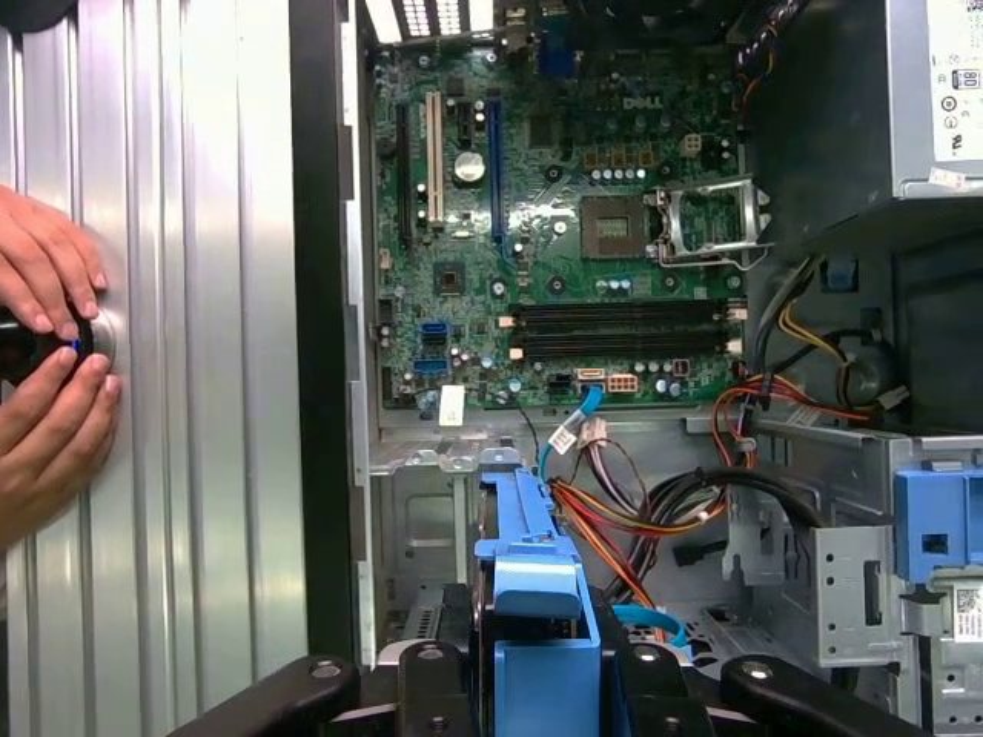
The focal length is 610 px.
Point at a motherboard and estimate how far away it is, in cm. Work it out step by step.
Location: (527, 292)
Edge pixels: (558, 55), (561, 405)
Size in pixels = sqrt((561 - 558)^2 + (405 - 55)^2) = 350 px
Real size ≈ 23.1 cm
Depth = focal length * real size / size in pixels = 610 * 23.1 / 350 = 40.3 cm
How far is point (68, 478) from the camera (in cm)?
40.2
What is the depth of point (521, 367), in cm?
40.5
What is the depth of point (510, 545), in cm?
14.2
